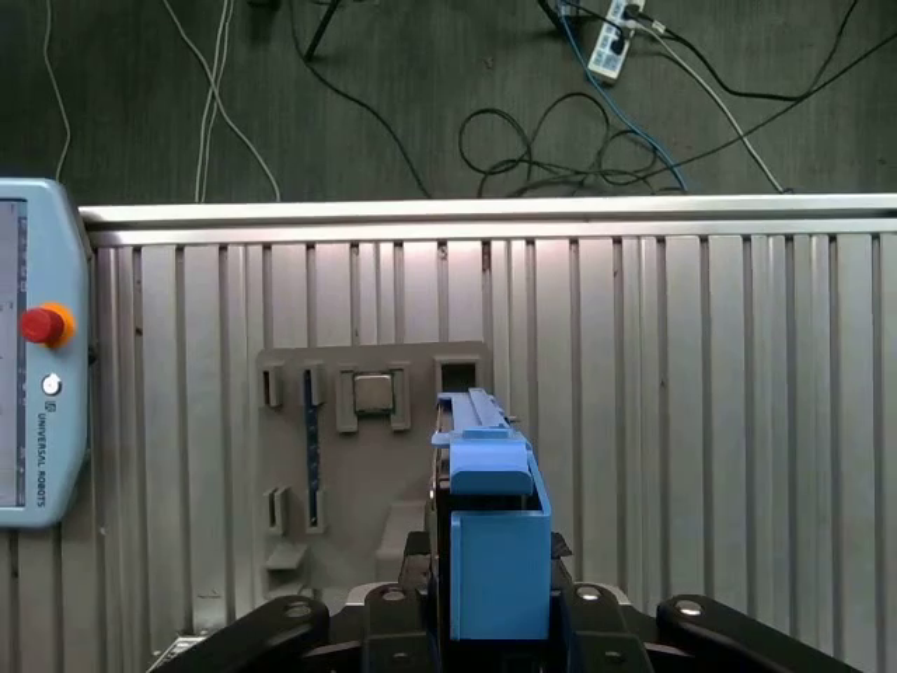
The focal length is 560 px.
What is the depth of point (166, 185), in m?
1.346
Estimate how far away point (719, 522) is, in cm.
50.7
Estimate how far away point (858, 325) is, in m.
0.508
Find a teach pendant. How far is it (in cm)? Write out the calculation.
Location: (35, 351)
Opposite edges: (45, 180), (45, 526)
Size in pixels = 526 - 180 = 346 px
True size ≈ 29.4 cm
Distance from the camera = focal length · true size / size in pixels = 560 · 29.4 / 346 = 47.6 cm
